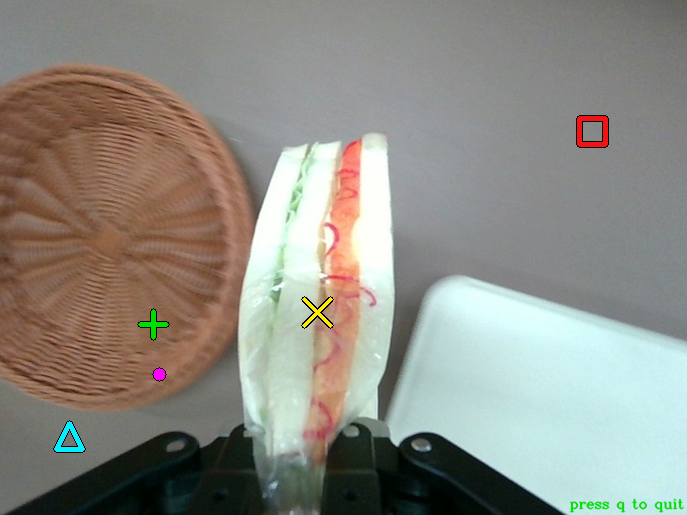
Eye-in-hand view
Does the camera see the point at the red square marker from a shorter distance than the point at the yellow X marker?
No

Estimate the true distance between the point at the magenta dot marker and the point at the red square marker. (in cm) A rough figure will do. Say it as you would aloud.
Forty-four centimetres

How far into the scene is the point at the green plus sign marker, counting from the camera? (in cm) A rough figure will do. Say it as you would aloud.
Forty centimetres

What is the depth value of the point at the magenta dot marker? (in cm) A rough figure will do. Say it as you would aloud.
Thirty-seven centimetres

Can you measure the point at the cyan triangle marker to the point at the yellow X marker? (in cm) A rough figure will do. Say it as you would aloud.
Forty-three centimetres

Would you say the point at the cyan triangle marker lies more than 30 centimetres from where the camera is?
Yes

